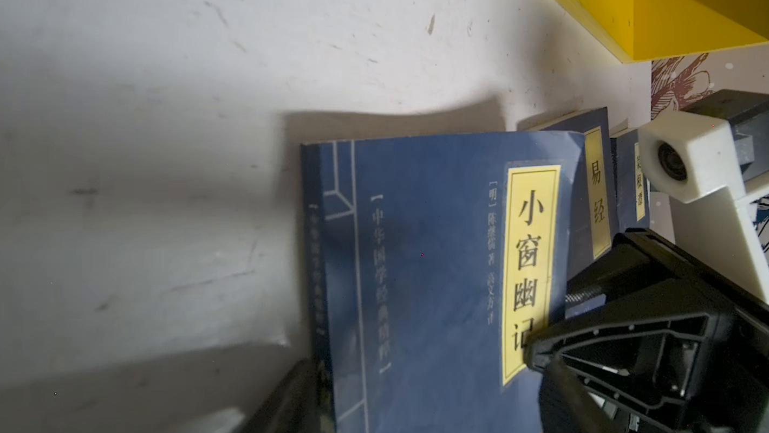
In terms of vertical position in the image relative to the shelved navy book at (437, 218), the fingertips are further down.
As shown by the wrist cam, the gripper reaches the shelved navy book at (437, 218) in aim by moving up.
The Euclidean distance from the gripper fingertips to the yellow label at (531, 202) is 9 cm.
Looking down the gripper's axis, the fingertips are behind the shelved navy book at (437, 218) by 4 cm.
